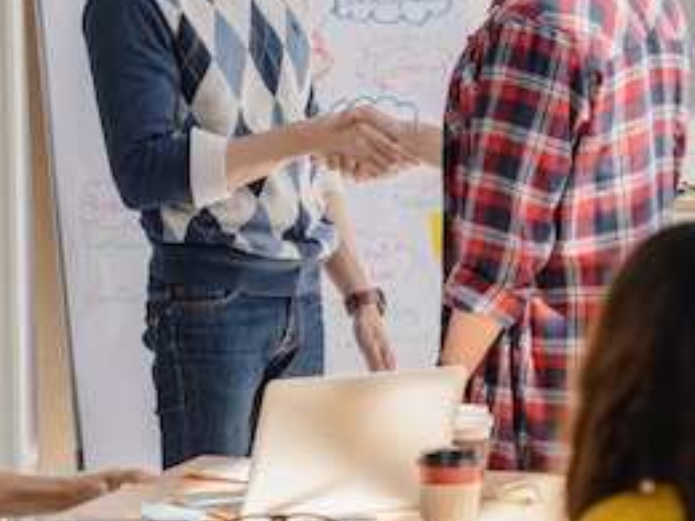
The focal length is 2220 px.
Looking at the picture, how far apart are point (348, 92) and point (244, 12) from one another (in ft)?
4.34

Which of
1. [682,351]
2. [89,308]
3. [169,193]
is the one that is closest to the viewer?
[682,351]

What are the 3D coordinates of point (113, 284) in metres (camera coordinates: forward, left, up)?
(4.53, 0.48, -0.05)

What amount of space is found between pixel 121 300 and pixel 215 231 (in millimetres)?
951

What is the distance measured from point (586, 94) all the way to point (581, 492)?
1456 millimetres

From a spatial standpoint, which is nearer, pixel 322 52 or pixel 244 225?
pixel 244 225

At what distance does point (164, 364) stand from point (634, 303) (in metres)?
2.24

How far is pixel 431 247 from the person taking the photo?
4990mm

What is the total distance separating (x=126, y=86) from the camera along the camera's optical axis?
141 inches

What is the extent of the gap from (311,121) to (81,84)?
1003 millimetres

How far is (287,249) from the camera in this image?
3.68 metres

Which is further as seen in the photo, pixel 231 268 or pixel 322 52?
pixel 322 52

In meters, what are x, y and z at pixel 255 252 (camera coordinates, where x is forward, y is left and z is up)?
(3.63, 0.15, 0.01)

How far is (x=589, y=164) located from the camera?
2.96 meters

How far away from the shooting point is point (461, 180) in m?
2.99

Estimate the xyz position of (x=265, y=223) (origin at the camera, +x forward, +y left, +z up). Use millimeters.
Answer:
(3662, 135, 62)

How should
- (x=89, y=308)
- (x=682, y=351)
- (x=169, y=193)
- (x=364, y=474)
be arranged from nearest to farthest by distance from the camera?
(x=682, y=351) → (x=364, y=474) → (x=169, y=193) → (x=89, y=308)

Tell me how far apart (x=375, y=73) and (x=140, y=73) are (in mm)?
1505

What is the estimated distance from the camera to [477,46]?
9.79ft

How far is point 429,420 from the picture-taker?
9.23 feet

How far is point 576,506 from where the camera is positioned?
1.54 meters

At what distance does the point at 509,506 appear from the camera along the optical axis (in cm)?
289

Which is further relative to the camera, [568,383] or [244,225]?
[244,225]
